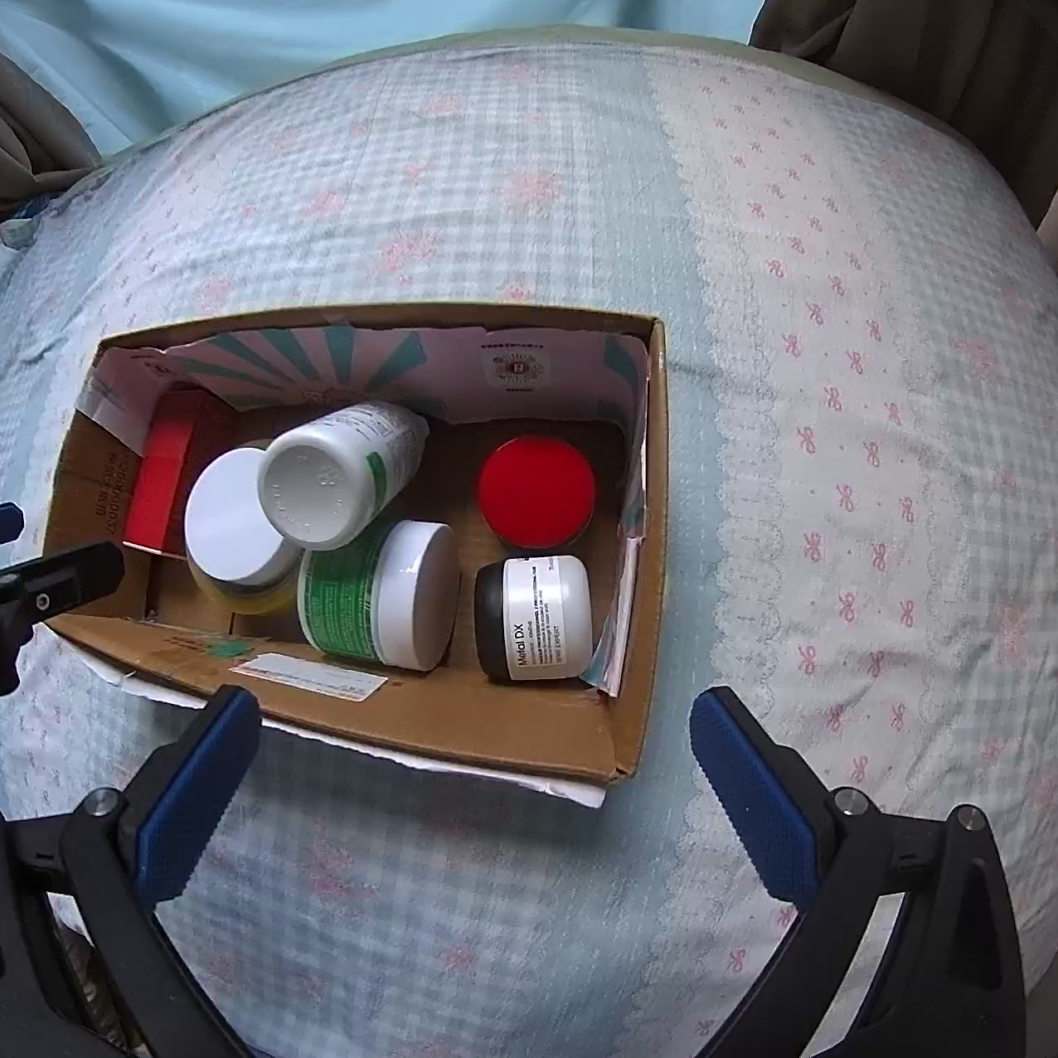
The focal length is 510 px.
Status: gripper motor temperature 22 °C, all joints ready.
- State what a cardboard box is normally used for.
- It is used for packing, storing or carrying things.
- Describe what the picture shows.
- An open cardboard box holding several jars, a bottle and a red box sits on a patterned cloth in front of a gripper's blue-padded jaws.
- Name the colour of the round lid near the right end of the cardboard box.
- Red
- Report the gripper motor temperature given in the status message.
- 22 °C
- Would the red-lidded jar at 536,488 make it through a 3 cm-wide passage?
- No
